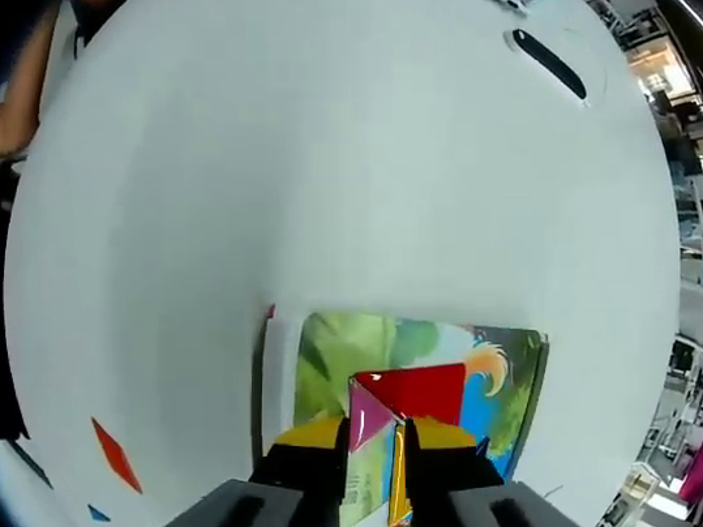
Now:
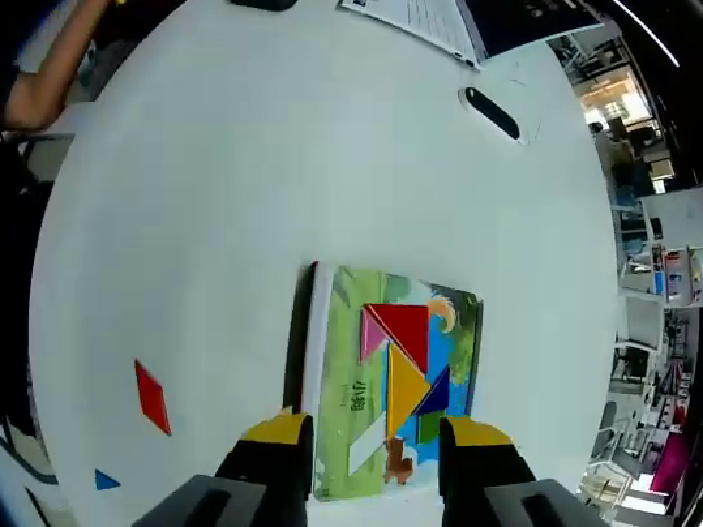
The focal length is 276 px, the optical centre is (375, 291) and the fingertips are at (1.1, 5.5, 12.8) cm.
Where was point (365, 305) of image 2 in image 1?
[358, 375]
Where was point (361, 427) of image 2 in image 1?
[354, 518]
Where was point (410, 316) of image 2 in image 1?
[434, 382]
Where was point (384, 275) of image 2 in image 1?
[391, 322]
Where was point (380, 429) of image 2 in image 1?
[380, 518]
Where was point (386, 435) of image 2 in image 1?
[389, 522]
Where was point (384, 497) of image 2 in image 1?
out of view
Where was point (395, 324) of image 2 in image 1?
[409, 397]
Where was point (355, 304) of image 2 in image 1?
[339, 374]
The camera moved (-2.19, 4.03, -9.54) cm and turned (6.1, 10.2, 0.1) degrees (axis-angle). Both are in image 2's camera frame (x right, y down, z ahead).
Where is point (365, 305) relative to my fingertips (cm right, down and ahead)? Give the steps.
Same point in image 1: (358, 375)
Lens distortion: small
Corrected for the turn = (358, 375) rotated by (-6.1, -10.2, -0.1) degrees = (306, 411)
Parallax in y = 411 - 305 = 106 px
Pixels from centre = 411 - 291 = 120 px
Depth = (focal length · move down - pixels from centre · move ahead) / parallax = (276 · 4.03 - 120 · (-9.54)) / 106 = (1112.28 - (-1144.8)) / 106 = 2257.08 / 106 = 21.3 cm
Right of the camera = (x - centre x) · depth / focal length = (365 - 375) · 21.3 / 276 = -0.8 cm
Down from the camera = (y - centre y) · depth / focal length = (305 - 291) · 21.3 / 276 = 1.1 cm
From the fingertips = (right, down, depth) - fingertips = (-0.8, 1.1, 21.3) - (1.1, 5.5, 12.8) = (-1.9, -4.4, 8.5) cm
Between the fingers? no
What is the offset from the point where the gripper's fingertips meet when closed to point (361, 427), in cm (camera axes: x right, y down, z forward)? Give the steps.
Same point in image 1: (354, 518)
Lens distortion: too large to triangulate
Depth by eye ≈ 20.0 cm
Right of the camera ≈ -1.1 cm
Down from the camera ≈ 10.8 cm
From the fingertips = (right, down, depth) - fingertips = (-1.1, 10.8, 20.0) - (1.1, 5.5, 12.8) = (-2.2, 5.3, 7.2) cm
Between the fingers? no
